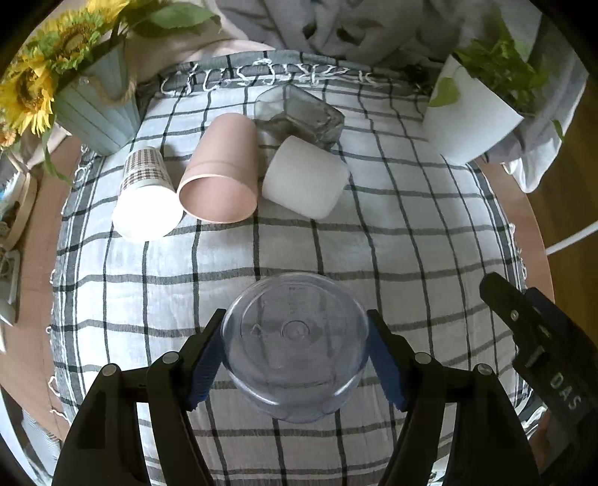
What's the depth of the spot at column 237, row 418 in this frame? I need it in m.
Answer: 0.17
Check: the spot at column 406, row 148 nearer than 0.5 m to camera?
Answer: Yes.
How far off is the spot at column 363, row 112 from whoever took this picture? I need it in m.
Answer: 0.30
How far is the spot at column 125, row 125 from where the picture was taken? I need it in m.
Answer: 0.23
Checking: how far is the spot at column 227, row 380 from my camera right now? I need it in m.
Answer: 0.18
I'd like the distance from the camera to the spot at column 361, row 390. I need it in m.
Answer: 0.19
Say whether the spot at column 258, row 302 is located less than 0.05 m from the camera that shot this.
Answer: No.
